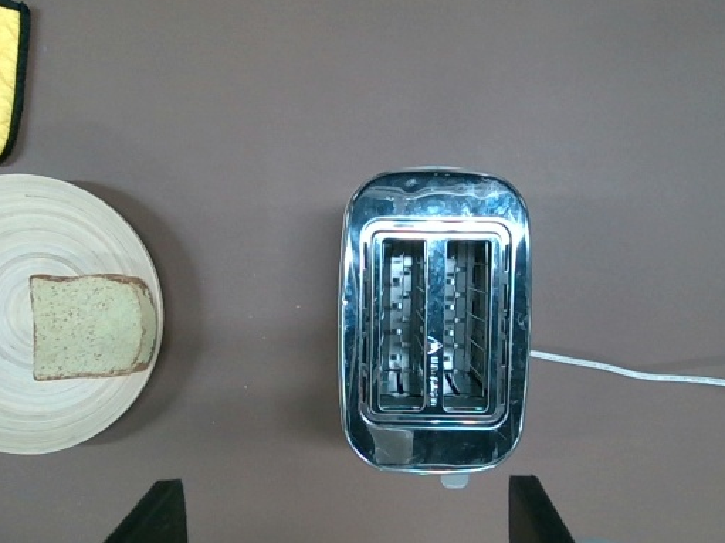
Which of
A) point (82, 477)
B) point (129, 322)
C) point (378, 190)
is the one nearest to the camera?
point (378, 190)

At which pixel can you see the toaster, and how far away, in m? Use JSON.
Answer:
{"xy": [437, 316], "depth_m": 0.438}

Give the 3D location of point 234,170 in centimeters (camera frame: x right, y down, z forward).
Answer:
(-14.3, -11.3, 62.5)

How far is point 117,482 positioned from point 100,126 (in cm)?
40.8

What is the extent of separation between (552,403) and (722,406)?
0.20 meters

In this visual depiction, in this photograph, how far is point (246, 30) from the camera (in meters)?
0.62

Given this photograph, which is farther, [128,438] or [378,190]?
[128,438]

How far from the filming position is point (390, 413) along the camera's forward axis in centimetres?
44.1

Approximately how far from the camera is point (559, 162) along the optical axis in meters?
0.61

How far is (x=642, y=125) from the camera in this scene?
60.2 centimetres

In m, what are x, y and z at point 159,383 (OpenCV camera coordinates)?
(-0.232, 0.129, 0.633)

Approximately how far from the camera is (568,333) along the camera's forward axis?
1.992ft

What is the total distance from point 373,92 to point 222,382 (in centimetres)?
36.8

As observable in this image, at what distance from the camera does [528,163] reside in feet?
2.00

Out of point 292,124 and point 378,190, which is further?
point 292,124

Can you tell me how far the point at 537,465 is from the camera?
61.0 centimetres

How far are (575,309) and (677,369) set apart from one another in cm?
13.6

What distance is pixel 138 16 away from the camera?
2.061 feet
